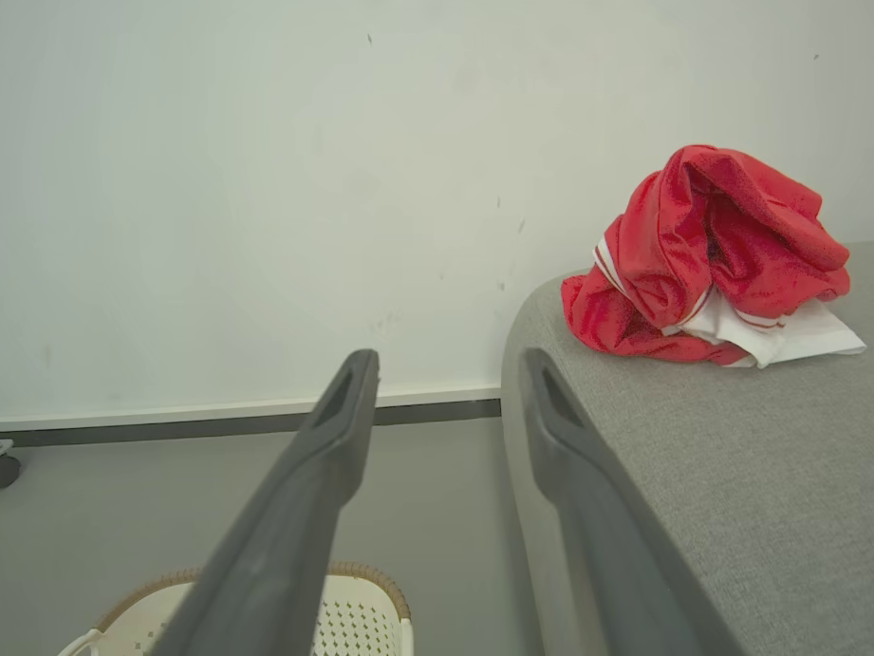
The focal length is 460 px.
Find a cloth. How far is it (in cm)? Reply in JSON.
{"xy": [706, 287], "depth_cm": 29.3}
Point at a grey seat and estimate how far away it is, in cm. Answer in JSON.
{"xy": [854, 478], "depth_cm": 24.1}
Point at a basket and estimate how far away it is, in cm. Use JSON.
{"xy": [364, 628], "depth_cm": 47.5}
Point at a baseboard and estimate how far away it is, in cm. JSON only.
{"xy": [271, 407], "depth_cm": 80.2}
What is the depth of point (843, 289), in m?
0.290
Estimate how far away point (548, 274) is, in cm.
69.7
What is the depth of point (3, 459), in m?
0.752
